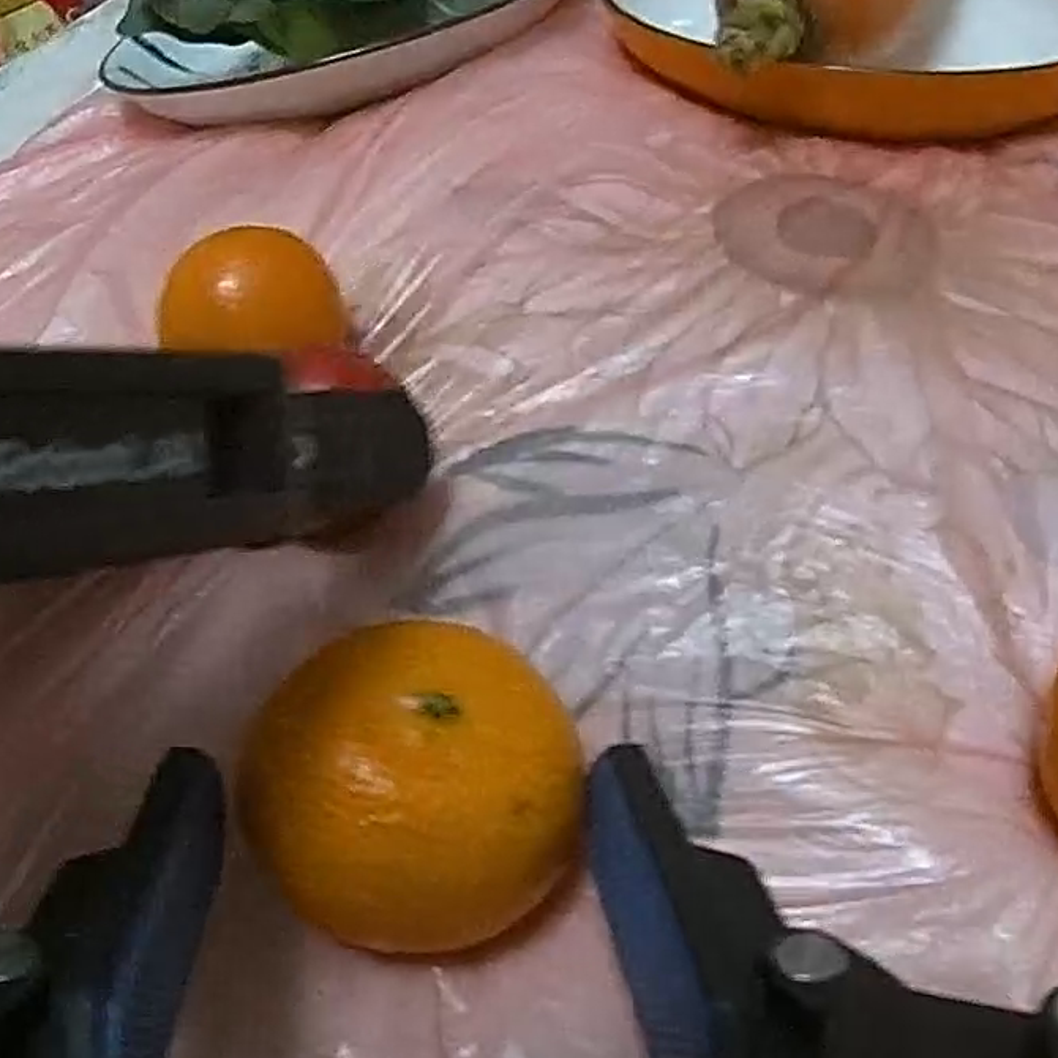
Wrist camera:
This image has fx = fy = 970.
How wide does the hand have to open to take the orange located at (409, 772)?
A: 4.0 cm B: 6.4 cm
A
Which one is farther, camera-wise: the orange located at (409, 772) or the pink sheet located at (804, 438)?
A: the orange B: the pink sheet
B
